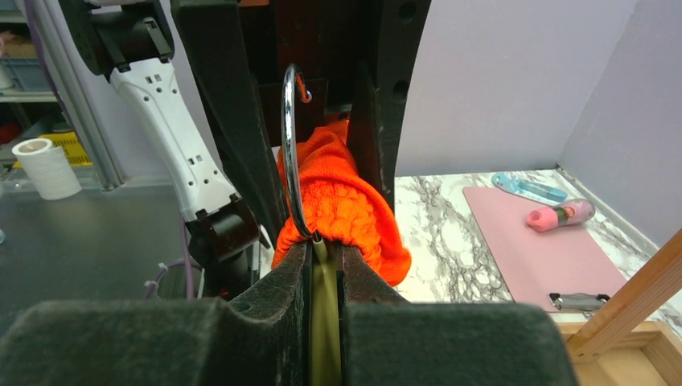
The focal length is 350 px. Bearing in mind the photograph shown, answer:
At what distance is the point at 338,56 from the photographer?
0.158m

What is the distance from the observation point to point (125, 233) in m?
0.598

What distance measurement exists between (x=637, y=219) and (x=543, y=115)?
0.939 ft

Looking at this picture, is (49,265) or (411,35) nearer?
(411,35)

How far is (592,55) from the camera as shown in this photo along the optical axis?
0.723 metres

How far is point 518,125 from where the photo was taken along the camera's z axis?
2.634 feet

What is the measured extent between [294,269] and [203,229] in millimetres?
358

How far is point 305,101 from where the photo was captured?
17.1cm

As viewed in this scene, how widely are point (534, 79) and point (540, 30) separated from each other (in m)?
0.101

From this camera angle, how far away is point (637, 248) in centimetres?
65.0

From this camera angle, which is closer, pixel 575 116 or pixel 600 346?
pixel 600 346

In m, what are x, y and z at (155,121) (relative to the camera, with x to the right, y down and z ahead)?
(-0.217, -0.086, 0.401)

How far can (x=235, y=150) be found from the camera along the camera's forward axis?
142 mm

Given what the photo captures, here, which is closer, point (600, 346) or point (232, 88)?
point (232, 88)

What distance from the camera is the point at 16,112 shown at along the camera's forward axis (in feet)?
6.762

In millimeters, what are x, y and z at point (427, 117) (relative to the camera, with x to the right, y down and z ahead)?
(182, -166, 752)

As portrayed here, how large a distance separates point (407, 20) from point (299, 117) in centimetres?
7.0

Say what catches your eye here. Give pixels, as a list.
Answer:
- pale-yellow hanger (325, 322)
